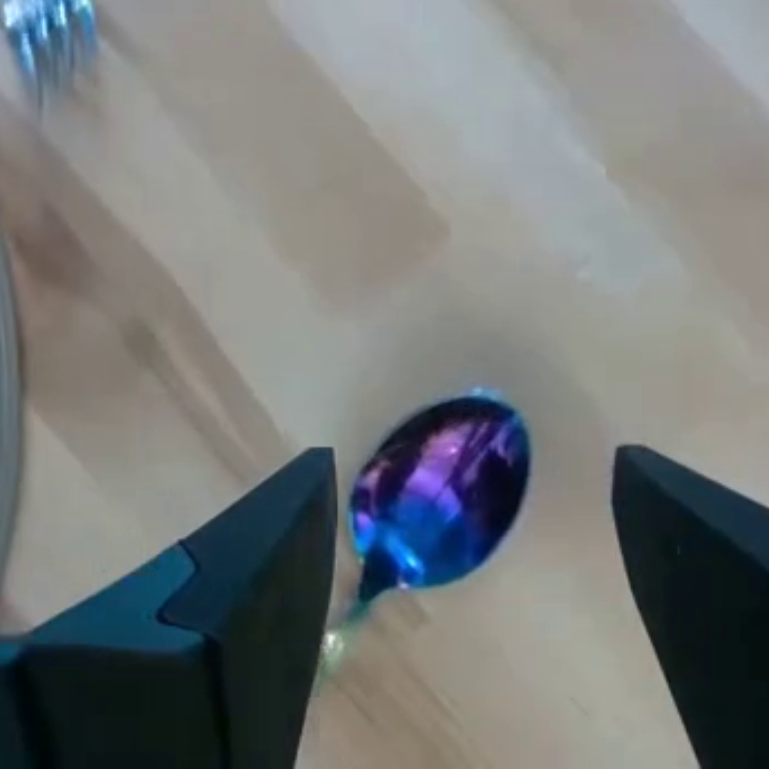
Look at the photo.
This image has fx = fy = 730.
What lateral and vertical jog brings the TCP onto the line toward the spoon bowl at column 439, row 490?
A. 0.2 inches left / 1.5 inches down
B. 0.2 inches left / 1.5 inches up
A

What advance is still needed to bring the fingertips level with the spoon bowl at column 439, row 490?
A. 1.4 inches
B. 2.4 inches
B

